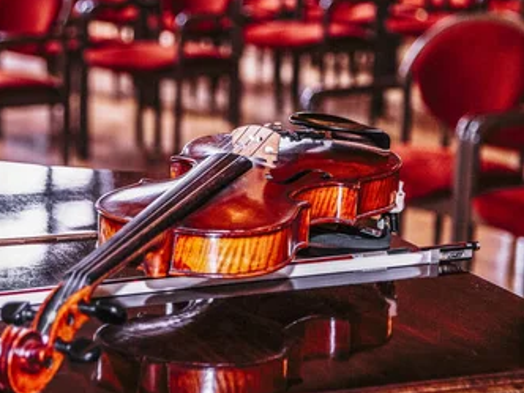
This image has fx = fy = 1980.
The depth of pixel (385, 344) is 1.96 m.
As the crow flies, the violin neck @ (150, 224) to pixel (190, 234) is 0.04 m.
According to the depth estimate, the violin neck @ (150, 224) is 1.93 m from the camera.
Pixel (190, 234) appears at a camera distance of 1.95 m.
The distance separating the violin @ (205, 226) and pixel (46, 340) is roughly 0.21 m.
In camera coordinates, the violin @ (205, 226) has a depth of 1.96 m.
